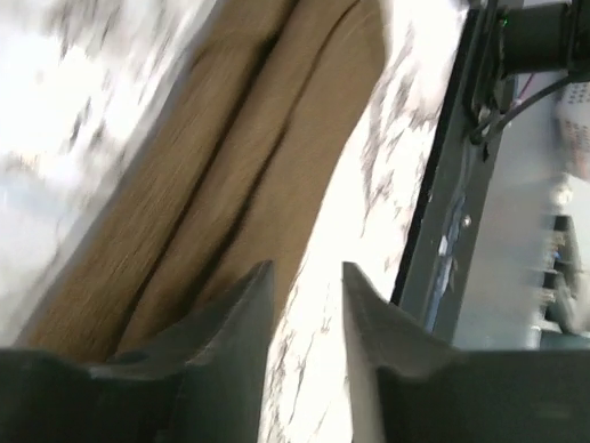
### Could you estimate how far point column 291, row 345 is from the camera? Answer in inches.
9.1

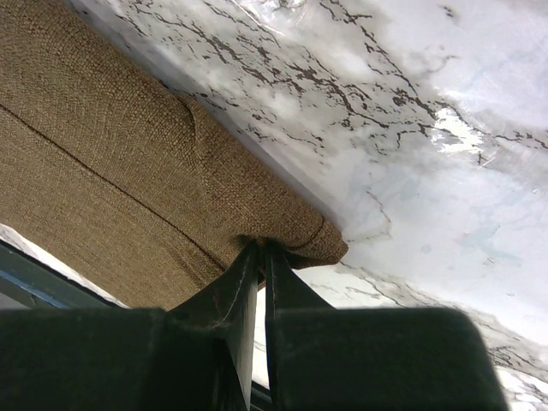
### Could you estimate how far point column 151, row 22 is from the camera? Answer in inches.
4.0

